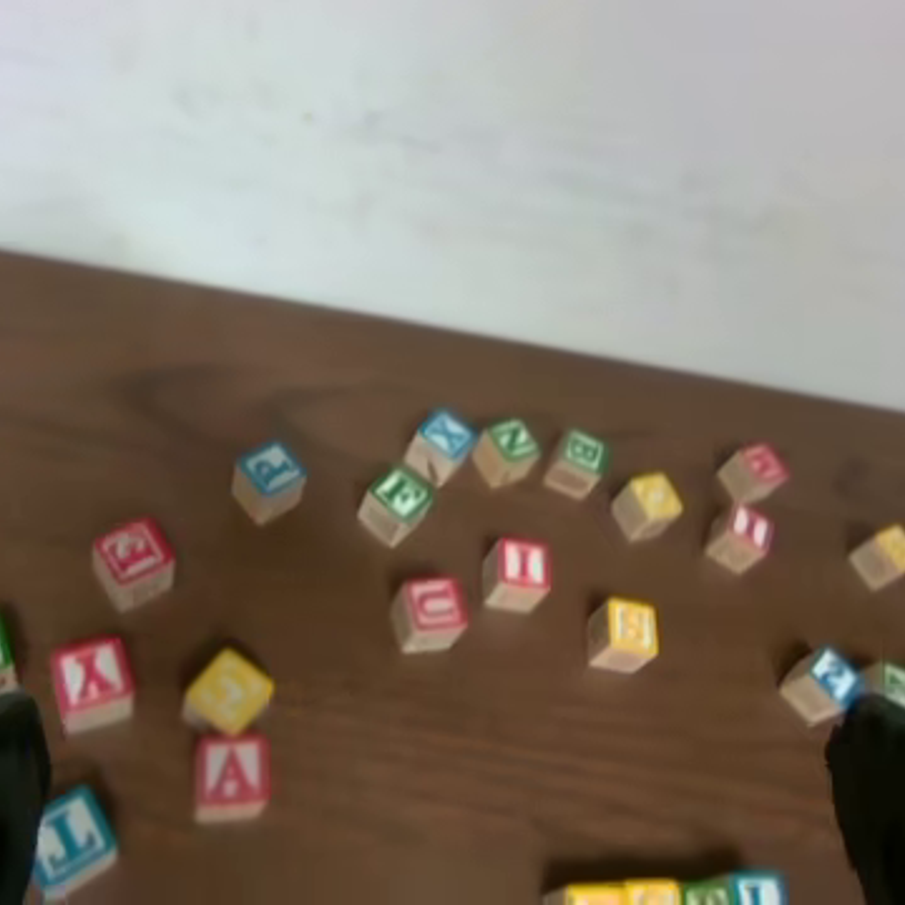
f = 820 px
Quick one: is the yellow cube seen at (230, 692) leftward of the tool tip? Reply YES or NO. YES
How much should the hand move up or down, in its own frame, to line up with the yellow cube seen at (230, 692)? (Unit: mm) Down 196 millimeters
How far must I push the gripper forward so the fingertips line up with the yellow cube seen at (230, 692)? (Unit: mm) Roughly 222 millimeters
